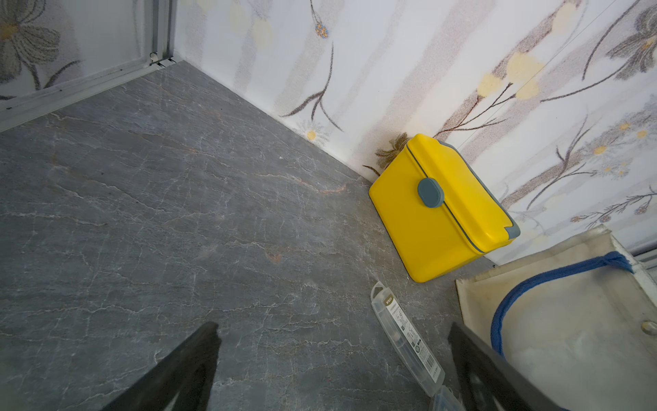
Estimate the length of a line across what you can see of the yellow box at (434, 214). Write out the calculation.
Physical size ≈ 19.8 cm
Edges: (392, 162), (471, 260)
Size in pixels = √((471 - 392)² + (260 - 162)²) = 126 px
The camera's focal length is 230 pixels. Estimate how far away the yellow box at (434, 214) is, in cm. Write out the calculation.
Distance = focal length · physical size / size in pixels = 230 · 19.8 / 126 = 36.1 cm
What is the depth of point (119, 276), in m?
0.197
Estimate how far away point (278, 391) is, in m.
0.213
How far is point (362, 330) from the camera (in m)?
0.297
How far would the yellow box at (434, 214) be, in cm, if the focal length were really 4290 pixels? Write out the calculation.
Distance = focal length · physical size / size in pixels = 4290 · 19.8 / 126 = 674.1 cm
